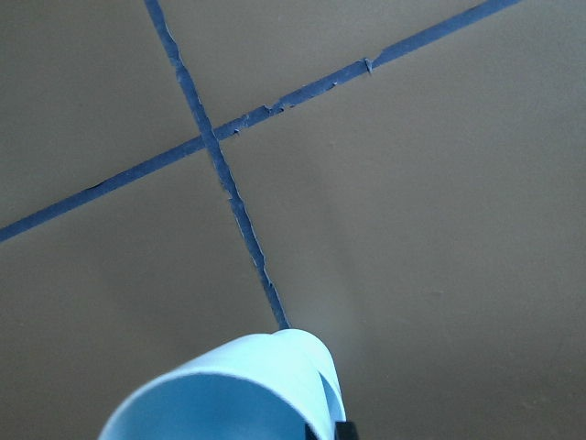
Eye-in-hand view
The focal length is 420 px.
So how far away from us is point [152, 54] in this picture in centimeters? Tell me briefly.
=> 31.6 centimetres from the camera.
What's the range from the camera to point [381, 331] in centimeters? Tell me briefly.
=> That's 29.5 centimetres.
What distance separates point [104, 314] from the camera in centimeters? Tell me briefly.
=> It's about 32.0 centimetres away.
